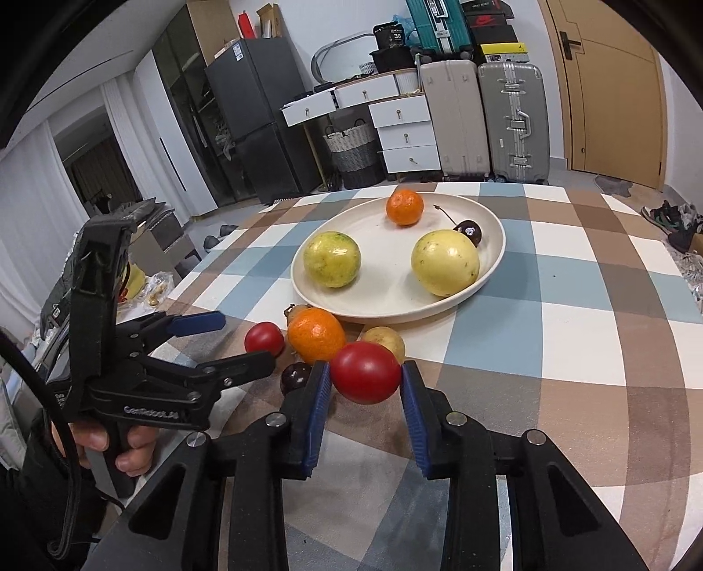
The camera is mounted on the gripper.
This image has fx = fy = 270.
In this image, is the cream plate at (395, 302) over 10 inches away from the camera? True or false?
false
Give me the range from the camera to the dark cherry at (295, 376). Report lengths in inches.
6.2 inches
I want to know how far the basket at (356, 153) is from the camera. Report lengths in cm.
155.1 centimeters
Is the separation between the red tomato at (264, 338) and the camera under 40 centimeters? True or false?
true
